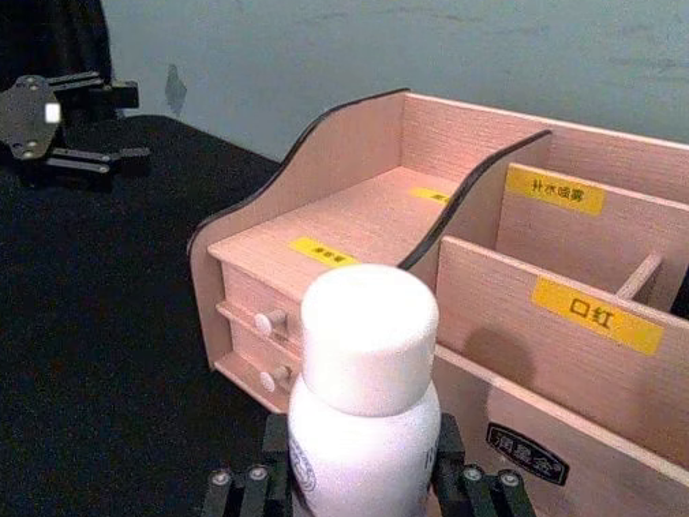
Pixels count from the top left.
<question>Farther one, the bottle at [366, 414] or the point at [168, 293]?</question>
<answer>the point at [168, 293]</answer>
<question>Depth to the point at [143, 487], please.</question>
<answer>about 25.6 cm</answer>
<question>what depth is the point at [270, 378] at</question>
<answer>about 28.5 cm</answer>
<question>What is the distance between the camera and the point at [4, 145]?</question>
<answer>about 31.6 cm</answer>
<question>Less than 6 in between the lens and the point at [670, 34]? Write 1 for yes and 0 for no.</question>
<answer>0</answer>
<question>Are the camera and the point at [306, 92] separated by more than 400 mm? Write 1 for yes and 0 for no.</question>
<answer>1</answer>
